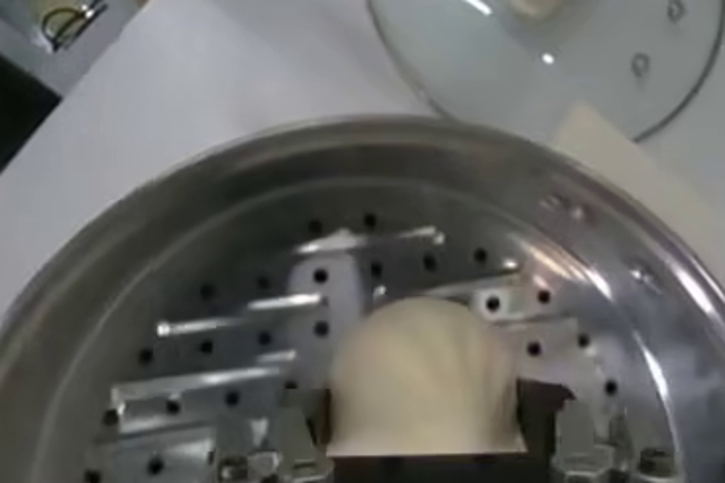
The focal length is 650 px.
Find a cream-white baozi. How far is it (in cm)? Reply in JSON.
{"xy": [421, 372], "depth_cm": 21.7}
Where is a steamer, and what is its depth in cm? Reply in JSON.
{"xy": [700, 358], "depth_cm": 26.6}
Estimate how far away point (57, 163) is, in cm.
41.7
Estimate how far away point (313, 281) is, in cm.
28.6
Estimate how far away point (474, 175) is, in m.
0.269
